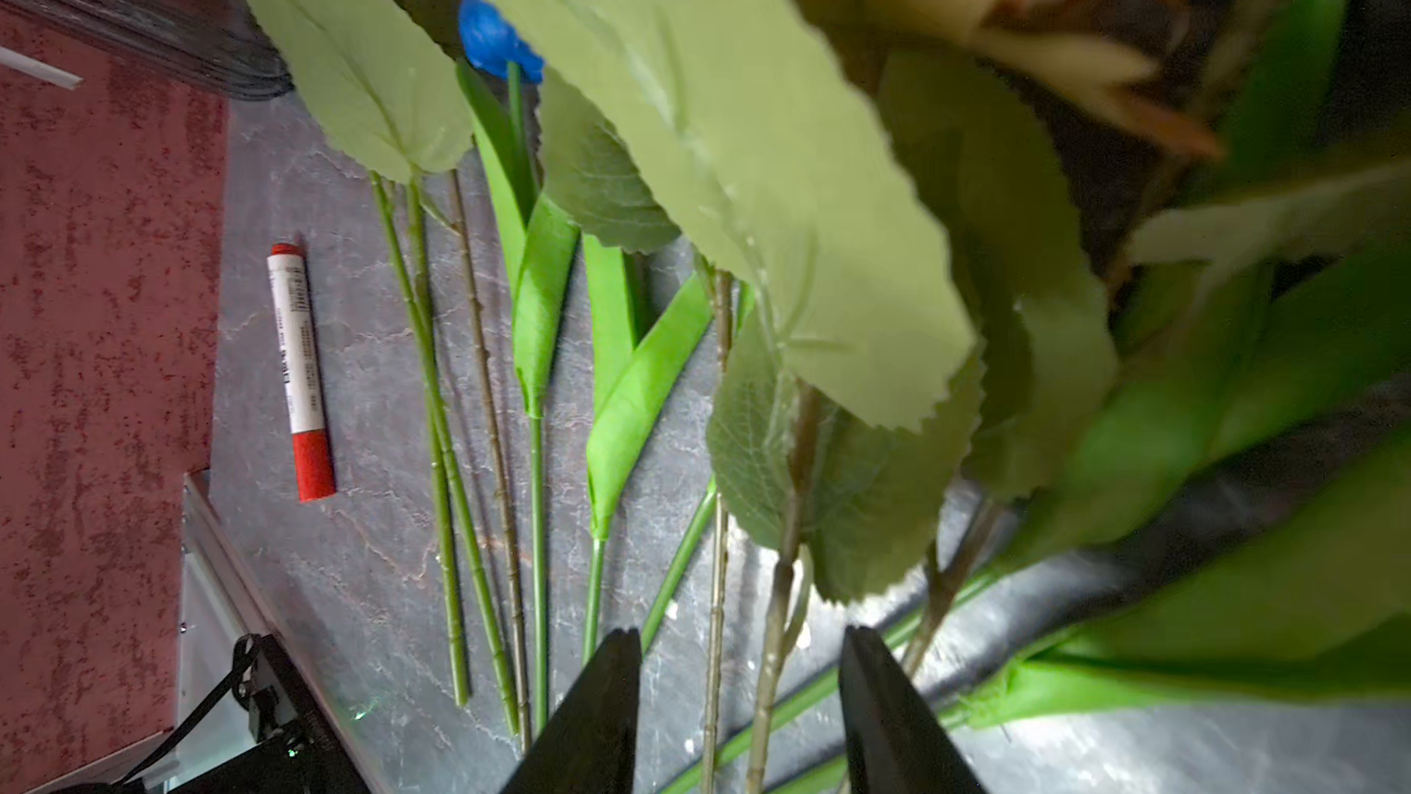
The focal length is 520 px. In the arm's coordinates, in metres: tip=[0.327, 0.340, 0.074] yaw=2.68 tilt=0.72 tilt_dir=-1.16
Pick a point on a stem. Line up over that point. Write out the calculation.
Stem: at (807, 426)
Going straight down, the gripper lands at: (853, 557)
Gap right in the image ≈ 0.012 m, after correcting for the viewing angle (in raw pixels, the point is left of the landing spot)
Gap up in the image ≈ 0.041 m
Image right, in the arm's axes = (cos(yaw), sin(yaw)) = (cos(2.68), sin(2.68)) = (-0.895, 0.445)
Image up, in the arm's axes = (-sin(yaw), cos(yaw)) = (-0.445, -0.895)
Move = gap right * image right + gap up * image up = 0.012 * (-0.895, 0.445) + 0.041 * (-0.445, -0.895) = (-0.029, -0.031) m
Goal = tip + move = (0.327, 0.340) + (-0.029, -0.031) = (0.298, 0.309) m
Length of the move = sqrt((-0.029)^2 + (-0.031)^2) = 0.042 m
Lined up to begin with (within 0.02 m)? 0.042 >= 0.02, so no
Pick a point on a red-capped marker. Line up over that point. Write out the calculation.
Red-capped marker: at (287, 261)
Going straight down, the gripper lands at: (853, 557)
Gap right in the image ≈ -0.344 m
Gap up in the image ≈ 0.099 m
Image right, in the arm's axes = (cos(yaw), sin(yaw)) = (cos(2.68), sin(2.68)) = (-0.895, 0.445)
Image up, in the arm's axes = (-sin(yaw), cos(yaw)) = (-0.445, -0.895)
Move = gap right * image right + gap up * image up = -0.344 * (-0.895, 0.445) + 0.099 * (-0.445, -0.895) = (0.264, -0.242) m
Goal = tip + move = (0.327, 0.340) + (0.264, -0.242) = (0.591, 0.098) m
Length of the move = sqrt(0.264^2 + (-0.242)^2) = 0.358 m
Lined up to begin with (within 0.02 m)? 0.358 >= 0.02, so no
